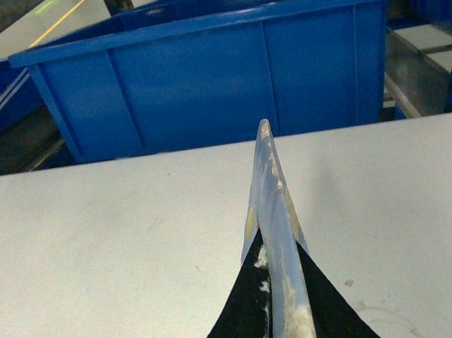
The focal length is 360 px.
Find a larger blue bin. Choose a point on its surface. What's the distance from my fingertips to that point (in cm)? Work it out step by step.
Where the fingertips would meet: at (267, 239), depth ≈ 10.0 cm
Larger blue bin: at (185, 73), depth ≈ 44.1 cm
Forward = object depth − fingertip depth = 44.1 − 10.0 = 34.1 cm
Right of the fingertips ≈ -7.1 cm
Down from the fingertips ≈ -12.7 cm
Total distance = √(forward² + right² + down²) = √(34.1² + (-7.1)² + (-12.7)²) = 37.1 cm
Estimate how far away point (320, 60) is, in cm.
41.4
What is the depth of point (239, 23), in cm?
39.9
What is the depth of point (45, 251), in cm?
35.3
